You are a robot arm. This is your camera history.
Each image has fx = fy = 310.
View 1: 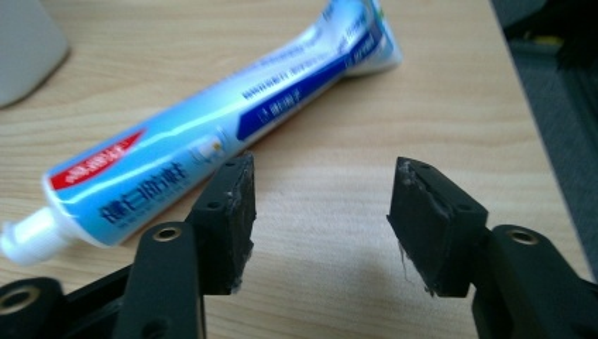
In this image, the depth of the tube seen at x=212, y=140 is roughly 12.2 cm.
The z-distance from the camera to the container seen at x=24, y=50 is 17.7 cm.
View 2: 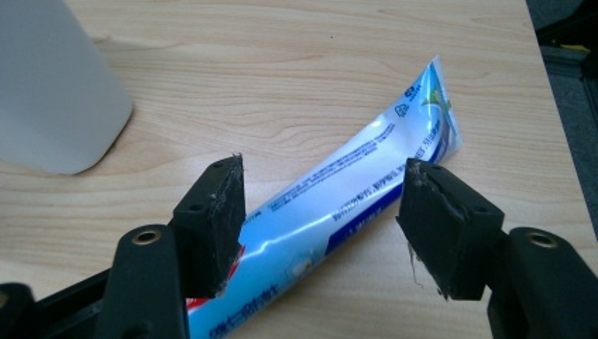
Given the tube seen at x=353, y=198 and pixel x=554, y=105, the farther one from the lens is pixel x=554, y=105.
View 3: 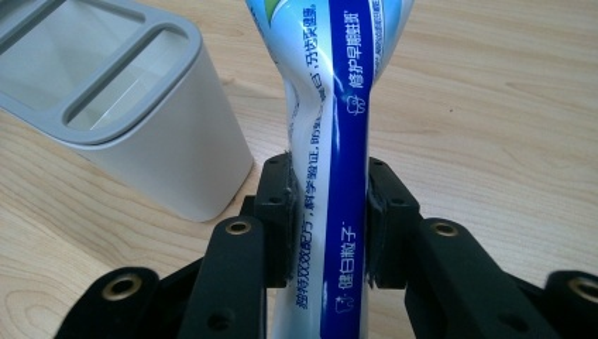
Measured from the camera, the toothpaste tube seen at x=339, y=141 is 7.8 cm away.
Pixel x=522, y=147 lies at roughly 21.7 cm from the camera.
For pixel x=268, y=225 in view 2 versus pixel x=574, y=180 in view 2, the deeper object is pixel x=574, y=180 in view 2.
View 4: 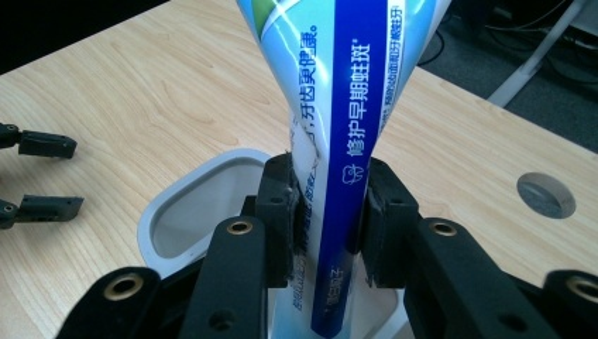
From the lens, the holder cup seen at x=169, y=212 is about 15.3 cm away.
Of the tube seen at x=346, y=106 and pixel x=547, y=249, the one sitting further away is pixel x=547, y=249.
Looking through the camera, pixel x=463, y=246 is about 6.6 cm away.
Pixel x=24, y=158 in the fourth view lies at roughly 29.7 cm from the camera.
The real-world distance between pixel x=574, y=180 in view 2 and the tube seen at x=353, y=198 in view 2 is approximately 14.3 cm.
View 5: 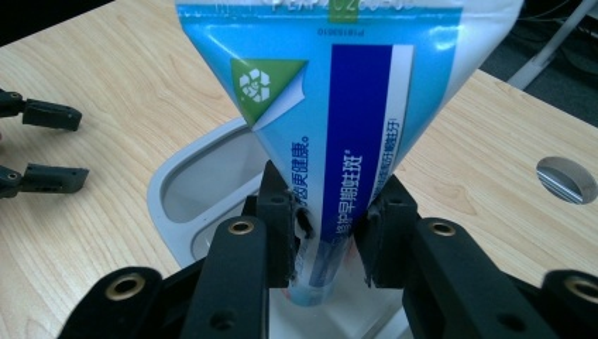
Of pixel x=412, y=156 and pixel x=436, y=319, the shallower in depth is pixel x=436, y=319.
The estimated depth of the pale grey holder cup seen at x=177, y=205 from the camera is 14.1 cm.
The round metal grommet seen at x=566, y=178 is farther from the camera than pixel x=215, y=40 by 22.1 cm.
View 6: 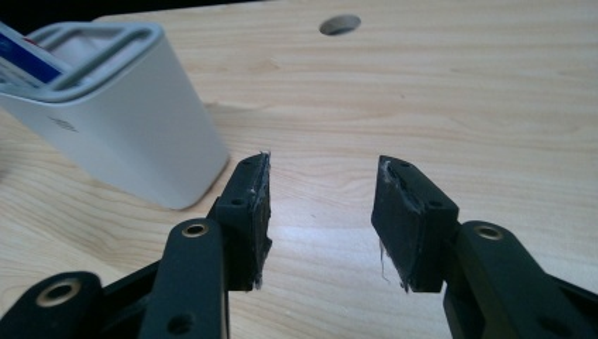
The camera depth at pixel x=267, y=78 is 32.9 cm.
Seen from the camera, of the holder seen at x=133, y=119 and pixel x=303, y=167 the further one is pixel x=303, y=167.
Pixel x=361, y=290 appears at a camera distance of 17.2 cm.
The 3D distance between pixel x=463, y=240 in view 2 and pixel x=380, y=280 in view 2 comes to 9.3 cm.
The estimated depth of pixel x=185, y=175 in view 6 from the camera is 22.0 cm.
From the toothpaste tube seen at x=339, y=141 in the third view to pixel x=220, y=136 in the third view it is 11.2 cm.
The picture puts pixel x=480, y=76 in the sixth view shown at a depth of 25.6 cm.
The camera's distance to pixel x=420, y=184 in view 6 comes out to 8.3 cm.
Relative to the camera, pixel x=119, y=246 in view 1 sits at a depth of 13.2 cm.
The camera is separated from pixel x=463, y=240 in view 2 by 7.1 cm.
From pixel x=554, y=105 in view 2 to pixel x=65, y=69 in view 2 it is 29.7 cm.
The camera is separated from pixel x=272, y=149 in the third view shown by 24.1 cm.
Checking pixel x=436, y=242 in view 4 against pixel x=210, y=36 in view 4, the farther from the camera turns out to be pixel x=210, y=36 in view 4.
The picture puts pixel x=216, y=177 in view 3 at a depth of 19.0 cm.
